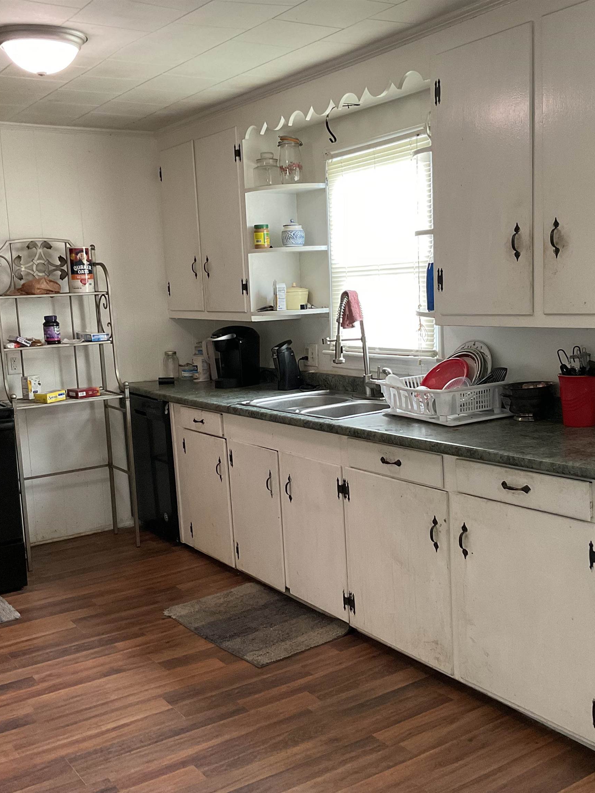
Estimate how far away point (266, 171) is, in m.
4.261
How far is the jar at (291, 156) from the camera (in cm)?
444.4
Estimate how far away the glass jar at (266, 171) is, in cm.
432.8
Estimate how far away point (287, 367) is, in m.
4.550
